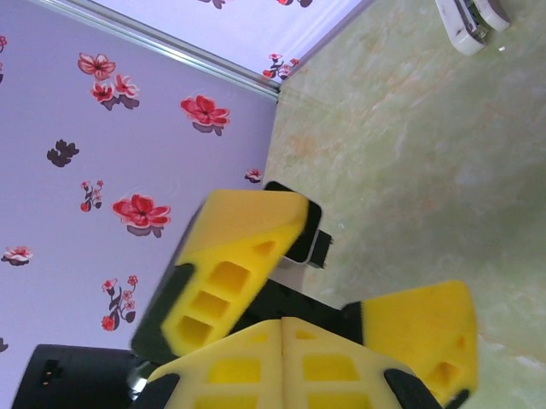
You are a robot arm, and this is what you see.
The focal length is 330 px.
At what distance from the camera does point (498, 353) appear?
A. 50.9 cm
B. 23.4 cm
B
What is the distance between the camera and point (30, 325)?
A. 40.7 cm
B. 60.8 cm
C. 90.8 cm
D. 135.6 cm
B
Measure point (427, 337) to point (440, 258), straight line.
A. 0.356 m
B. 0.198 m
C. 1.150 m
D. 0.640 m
B
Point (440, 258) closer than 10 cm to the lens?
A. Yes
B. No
B
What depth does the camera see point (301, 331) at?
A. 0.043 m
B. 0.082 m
B
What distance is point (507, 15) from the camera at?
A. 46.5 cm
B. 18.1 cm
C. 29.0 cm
C
